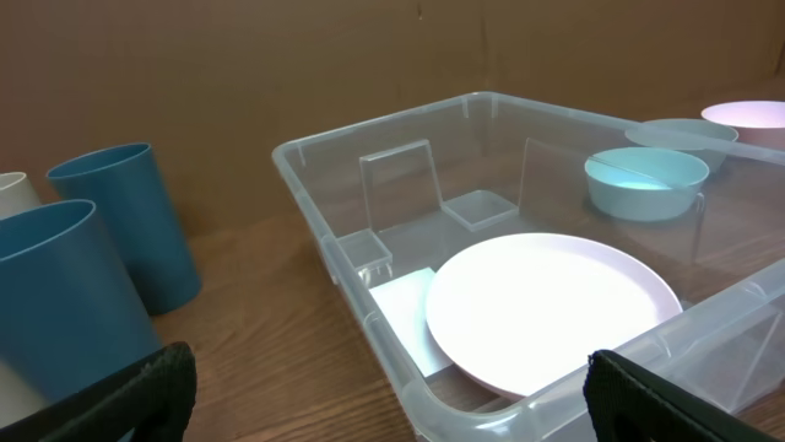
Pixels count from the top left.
Any idea how wide the light blue bowl @ (647, 179) is, in centimetres? Spell it out.
six centimetres
Between the container @ (450, 173) and the white plate, which is nearer the lens?
the white plate
Estimate, in the real 3D scene, the distance from the pale pink bowl @ (756, 117) to the light blue bowl @ (647, 179). Measure in centimetres. Spell it out.
forty centimetres
longest dimension the light blue bowl @ (647, 179)
Measure in centimetres. Spell it out.
ten centimetres
